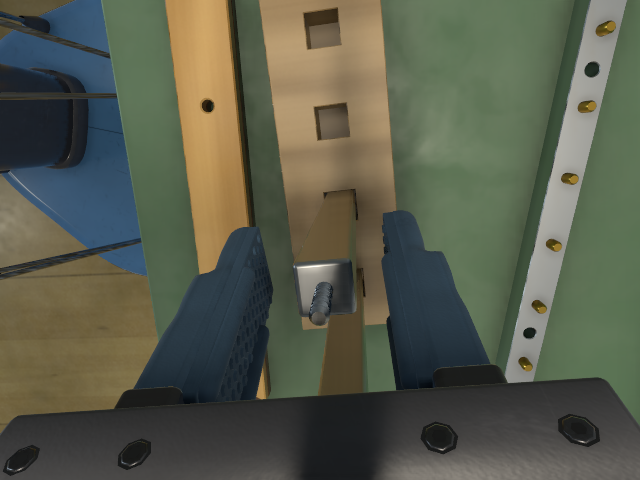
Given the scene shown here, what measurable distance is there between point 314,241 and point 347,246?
0.059 feet

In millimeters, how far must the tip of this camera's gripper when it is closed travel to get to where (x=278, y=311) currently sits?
238

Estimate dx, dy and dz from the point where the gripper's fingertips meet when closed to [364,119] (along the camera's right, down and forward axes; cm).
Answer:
(2.9, -8.8, 14.1)

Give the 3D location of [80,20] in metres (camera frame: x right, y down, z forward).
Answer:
(-0.432, -0.396, 0.766)

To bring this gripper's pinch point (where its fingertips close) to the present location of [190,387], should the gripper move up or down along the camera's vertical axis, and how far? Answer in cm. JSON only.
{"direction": "down", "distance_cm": 2.5}

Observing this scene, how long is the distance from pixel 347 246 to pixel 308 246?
0.051 feet

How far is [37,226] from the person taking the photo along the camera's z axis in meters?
1.159

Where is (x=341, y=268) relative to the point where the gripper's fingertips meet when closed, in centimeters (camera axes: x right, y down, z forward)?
(0.5, 0.5, -1.5)

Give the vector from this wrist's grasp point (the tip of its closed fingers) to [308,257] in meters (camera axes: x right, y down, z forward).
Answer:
(-0.006, 0.001, -0.009)

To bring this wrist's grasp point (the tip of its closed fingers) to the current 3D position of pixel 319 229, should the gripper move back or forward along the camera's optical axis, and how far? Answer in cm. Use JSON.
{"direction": "forward", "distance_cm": 3.5}

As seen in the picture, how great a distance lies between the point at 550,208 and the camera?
12.51 inches

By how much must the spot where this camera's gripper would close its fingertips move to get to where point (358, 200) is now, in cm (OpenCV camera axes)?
(2.6, -3.3, 15.4)

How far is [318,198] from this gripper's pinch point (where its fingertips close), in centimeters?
16.0

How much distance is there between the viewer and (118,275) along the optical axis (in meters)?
1.175

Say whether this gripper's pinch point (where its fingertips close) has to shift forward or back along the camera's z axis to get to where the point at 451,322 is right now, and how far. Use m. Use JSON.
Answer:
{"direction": "back", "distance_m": 0.063}

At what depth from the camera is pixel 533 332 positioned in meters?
0.346

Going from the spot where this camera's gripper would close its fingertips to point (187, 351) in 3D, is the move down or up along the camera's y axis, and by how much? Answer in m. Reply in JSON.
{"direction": "down", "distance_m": 0.020}

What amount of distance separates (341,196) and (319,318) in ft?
0.579

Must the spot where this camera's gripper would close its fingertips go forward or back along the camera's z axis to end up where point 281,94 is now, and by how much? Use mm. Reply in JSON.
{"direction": "forward", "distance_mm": 141}

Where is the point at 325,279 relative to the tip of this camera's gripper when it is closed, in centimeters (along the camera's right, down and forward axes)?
(0.0, 0.8, -1.3)
